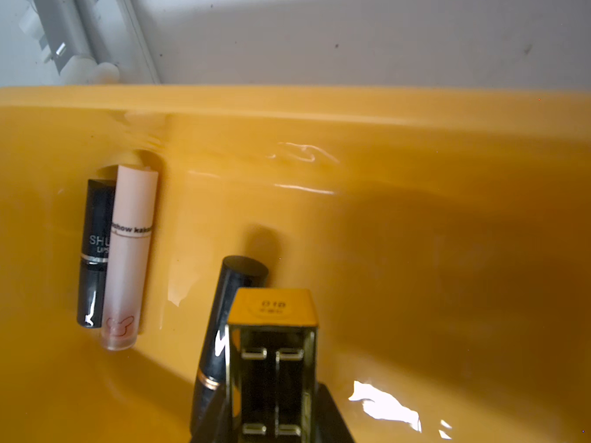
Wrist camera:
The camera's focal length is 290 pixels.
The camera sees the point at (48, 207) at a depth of 13 cm.
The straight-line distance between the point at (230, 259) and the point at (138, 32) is 11 cm.
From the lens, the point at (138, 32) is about 14 cm away.
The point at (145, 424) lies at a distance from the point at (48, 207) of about 12 cm.
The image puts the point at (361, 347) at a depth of 12 cm.
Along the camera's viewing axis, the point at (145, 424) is 15 cm out.
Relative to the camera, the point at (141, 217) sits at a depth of 14 cm.
